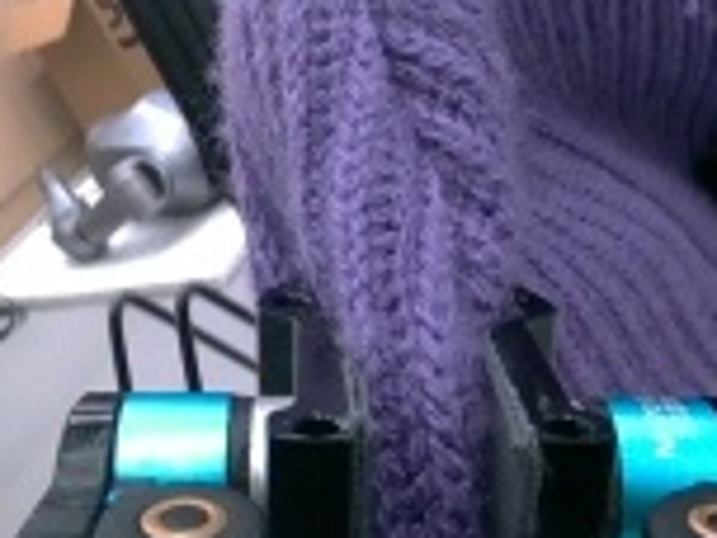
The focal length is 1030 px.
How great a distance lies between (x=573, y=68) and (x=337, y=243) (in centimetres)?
8.0

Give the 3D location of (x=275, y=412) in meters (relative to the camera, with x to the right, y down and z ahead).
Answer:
(-0.007, 0.012, 0.084)

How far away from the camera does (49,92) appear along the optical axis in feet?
10.06

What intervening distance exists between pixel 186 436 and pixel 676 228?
0.11 m

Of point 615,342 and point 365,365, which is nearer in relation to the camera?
point 365,365

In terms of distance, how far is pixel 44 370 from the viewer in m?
2.15

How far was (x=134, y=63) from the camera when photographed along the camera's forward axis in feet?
9.28

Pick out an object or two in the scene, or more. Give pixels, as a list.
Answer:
- beanie [525, 82]

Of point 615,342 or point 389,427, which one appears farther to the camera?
point 615,342

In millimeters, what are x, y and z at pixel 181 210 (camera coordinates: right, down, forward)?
(-410, -134, 2353)

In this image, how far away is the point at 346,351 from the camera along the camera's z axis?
96 millimetres

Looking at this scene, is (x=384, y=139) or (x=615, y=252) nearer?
(x=384, y=139)

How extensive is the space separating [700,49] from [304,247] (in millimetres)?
100

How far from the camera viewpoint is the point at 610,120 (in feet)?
0.58

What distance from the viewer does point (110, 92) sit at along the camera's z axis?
2.91 metres

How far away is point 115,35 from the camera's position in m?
2.81

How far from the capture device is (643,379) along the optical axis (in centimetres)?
16.1

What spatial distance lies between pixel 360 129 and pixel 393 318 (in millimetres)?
27
